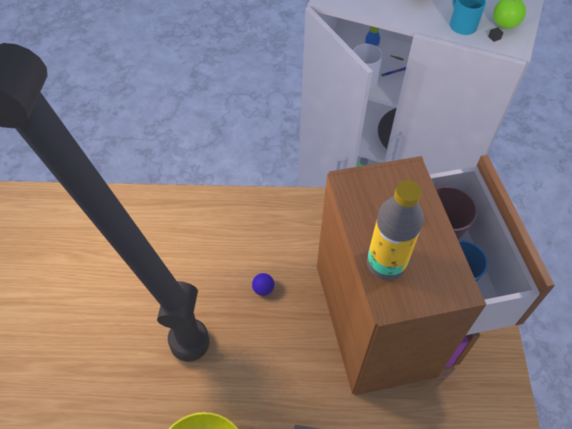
The additional distance from the camera to the ball at (263, 284), beyond pixel (443, 345), is 194 mm.
Comparing pixel (322, 121) and the bottle at (396, 232), the more distant object is pixel (322, 121).
The estimated distance from the bottle at (396, 232) to the ball at (263, 284) is 436 mm.
Pixel (185, 354) lies at roughly 1052 mm from the camera.
The distance between the camera and pixel (317, 194) comes out to 1284 mm.
Between pixel (322, 121) and pixel (185, 354), the distance is 1015 mm.
In this image, pixel (425, 368) is behind pixel (31, 126) by roughly 408 mm.
A straight line from pixel (443, 345) to pixel (425, 368) would be 97 mm long.
